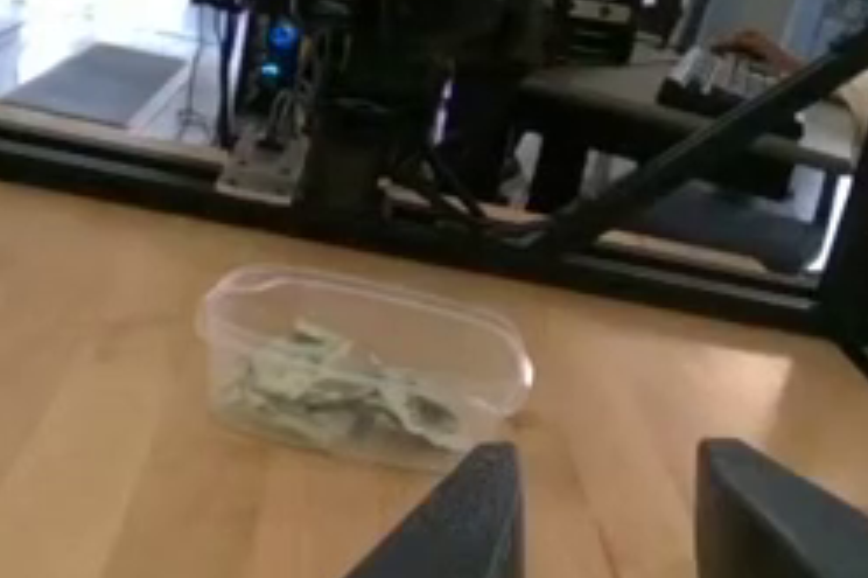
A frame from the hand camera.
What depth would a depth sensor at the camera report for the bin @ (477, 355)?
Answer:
It's 542 millimeters away.
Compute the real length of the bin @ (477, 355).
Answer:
Approximately 141 millimeters.
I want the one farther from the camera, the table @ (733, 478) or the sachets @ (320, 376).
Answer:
That's the sachets.
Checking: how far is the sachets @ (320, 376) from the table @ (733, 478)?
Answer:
Around 395 millimeters, point to point.
